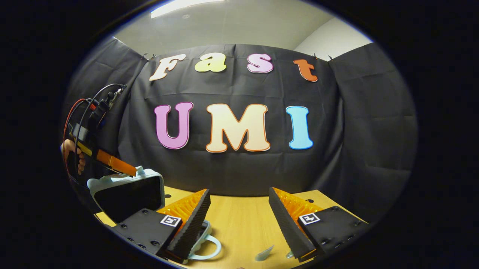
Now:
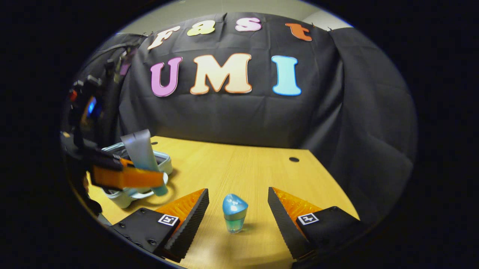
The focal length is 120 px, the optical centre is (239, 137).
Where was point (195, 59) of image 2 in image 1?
[208, 108]
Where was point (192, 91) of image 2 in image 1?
[208, 148]
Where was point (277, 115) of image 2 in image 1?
[293, 168]
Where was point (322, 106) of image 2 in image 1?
[328, 151]
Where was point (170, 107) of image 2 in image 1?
[182, 162]
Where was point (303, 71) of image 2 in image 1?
[313, 121]
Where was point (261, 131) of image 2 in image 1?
[278, 184]
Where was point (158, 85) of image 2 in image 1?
[166, 135]
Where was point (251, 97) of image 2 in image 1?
[270, 155]
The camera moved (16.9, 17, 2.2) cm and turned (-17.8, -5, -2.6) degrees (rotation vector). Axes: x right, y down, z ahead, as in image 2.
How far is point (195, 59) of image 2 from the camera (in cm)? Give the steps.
Match in image 1: (208, 108)
Lens distortion: too large to triangulate
Estimated depth ≈ 57.5 cm
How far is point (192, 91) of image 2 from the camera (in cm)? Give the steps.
Match in image 1: (208, 148)
Lens distortion: too large to triangulate
Estimated depth ≈ 64.3 cm
